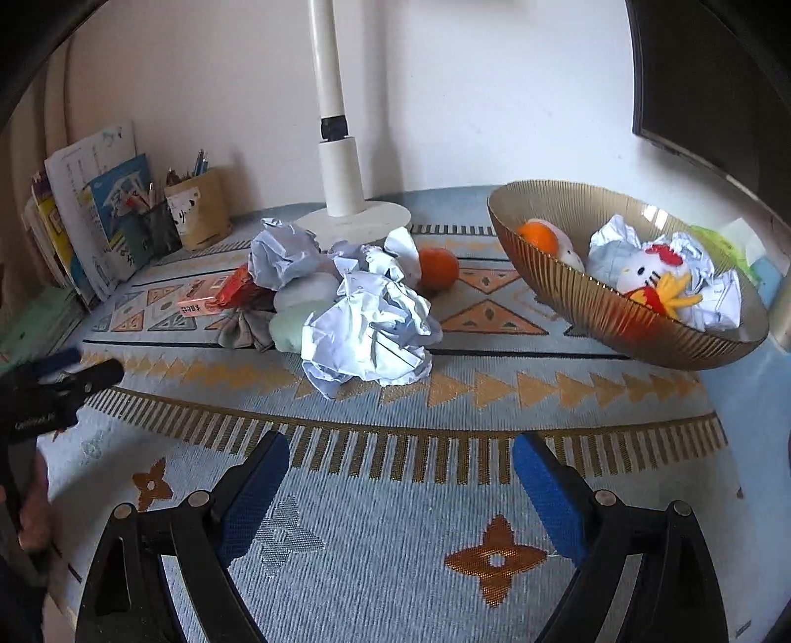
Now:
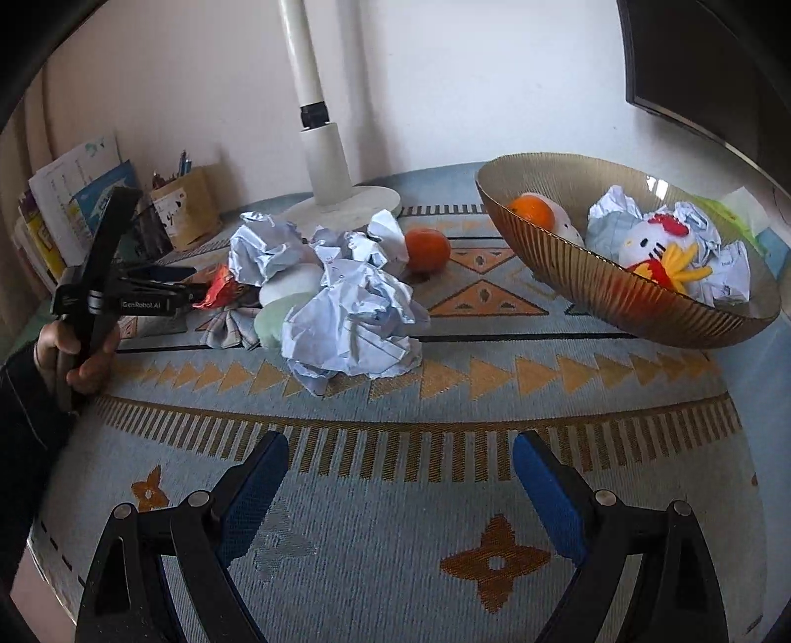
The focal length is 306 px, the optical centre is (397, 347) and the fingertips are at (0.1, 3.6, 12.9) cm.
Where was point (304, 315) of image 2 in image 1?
[325, 321]
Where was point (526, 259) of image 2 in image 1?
[531, 282]
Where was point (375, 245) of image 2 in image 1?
[393, 260]
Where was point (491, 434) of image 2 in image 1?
[493, 441]
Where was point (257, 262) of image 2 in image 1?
[276, 267]
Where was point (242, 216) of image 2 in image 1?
[263, 221]
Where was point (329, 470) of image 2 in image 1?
[339, 469]
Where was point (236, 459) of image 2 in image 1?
[244, 456]
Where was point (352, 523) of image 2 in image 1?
[360, 520]
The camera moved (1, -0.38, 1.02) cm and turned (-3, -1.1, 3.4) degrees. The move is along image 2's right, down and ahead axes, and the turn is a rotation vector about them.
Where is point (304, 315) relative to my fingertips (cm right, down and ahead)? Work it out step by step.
Same point in image 1: (325, 321)
Lens distortion: too large to triangulate
Depth by eye: about 13.8 cm
Right of the camera = (x - centre x) * depth / focal length = (304 - 397) * 13.8 / 306 = -4.2 cm
Down from the camera = (y - centre y) * depth / focal length = (315 - 347) * 13.8 / 306 = -1.4 cm
Offset = (right, down, depth) - fingertips = (-4.2, -1.4, 13.8) - (0.1, 3.6, 12.9) = (-4.3, -5.0, 0.9) cm
Between the fingers? no
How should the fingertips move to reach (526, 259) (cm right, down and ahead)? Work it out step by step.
Same point in image 1: (531, 282)
Lens distortion: small
Without the rotation = (531, 282) rotated by (3, 1.1, -3.4) degrees = (535, 256)
Parallax in x = 535 - 526 = 9 px, too small to triangulate
Depth by eye: about 16.7 cm
Right of the camera: about 7.8 cm
Down from the camera: about -5.3 cm
Offset = (right, down, depth) - fingertips = (7.8, -5.3, 16.7) - (0.1, 3.6, 12.9) = (7.7, -8.9, 3.8) cm
Between the fingers? no
